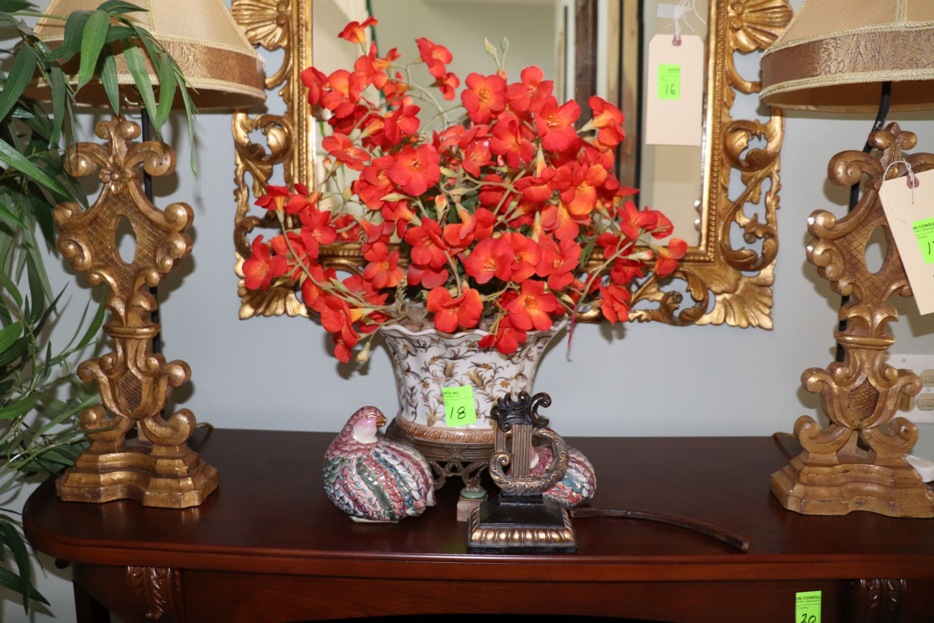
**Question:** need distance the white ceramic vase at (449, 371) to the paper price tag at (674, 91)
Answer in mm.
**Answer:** about 513 mm

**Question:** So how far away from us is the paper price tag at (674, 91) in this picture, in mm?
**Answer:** about 1278 mm

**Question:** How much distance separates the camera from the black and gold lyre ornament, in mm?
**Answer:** about 978 mm

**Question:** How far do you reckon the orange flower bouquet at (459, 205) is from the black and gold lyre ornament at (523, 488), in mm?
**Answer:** about 291 mm

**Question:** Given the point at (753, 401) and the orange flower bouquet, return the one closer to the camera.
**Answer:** the orange flower bouquet

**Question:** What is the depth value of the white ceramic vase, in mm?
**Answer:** about 1049 mm

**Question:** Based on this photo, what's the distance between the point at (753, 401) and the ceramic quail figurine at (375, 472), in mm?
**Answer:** about 627 mm

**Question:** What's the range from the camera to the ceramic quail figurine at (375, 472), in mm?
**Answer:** about 989 mm

